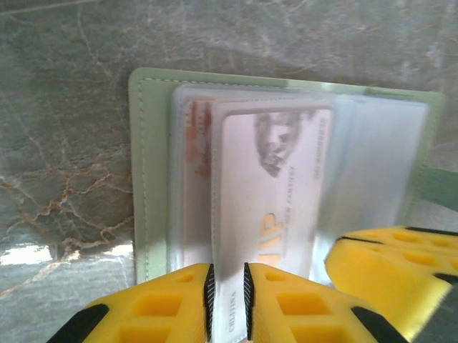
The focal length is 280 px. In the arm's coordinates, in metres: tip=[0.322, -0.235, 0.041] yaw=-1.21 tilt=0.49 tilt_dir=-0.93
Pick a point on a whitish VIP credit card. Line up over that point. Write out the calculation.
Whitish VIP credit card: at (279, 179)
Spot straight below the gripper: (223, 269)
Error right in the image ≈ 0.025 m
Error up in the image ≈ 0.028 m
Image right, in the arm's axes = (cos(yaw), sin(yaw)) = (cos(-1.21), sin(-1.21)) = (0.353, -0.936)
Image up, in the arm's axes = (-sin(yaw), cos(yaw)) = (0.936, 0.353)
Move = error right × image right + error up × image up = 0.025 × (0.353, -0.936) + 0.028 × (0.936, 0.353) = (0.035, -0.014) m
Target = tip + move = (0.322, -0.235) + (0.035, -0.014) = (0.357, -0.249) m
Distance to move = √(0.035² + (-0.014)²) = 0.038 m
Lined up before moving (within 0.02 m)? 0.038 ≥ 0.02, so no
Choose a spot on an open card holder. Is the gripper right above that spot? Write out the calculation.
Open card holder: at (147, 200)
Spot straight below the gripper: (223, 269)
Error right in the image ≈ -0.019 m
Error up in the image ≈ 0.021 m
Image right, in the arm's axes = (cos(yaw), sin(yaw)) = (cos(-1.21), sin(-1.21)) = (0.353, -0.936)
Image up, in the arm's axes = (-sin(yaw), cos(yaw)) = (0.936, 0.353)
Move = error right × image right + error up × image up = -0.019 × (0.353, -0.936) + 0.021 × (0.936, 0.353) = (0.013, 0.025) m
Target = tip + move = (0.322, -0.235) + (0.013, 0.025) = (0.335, -0.210) m
Distance to move = √(0.013² + 0.025²) = 0.028 m
Lined up (within 0.02 m)? 0.028 ≥ 0.02, so no
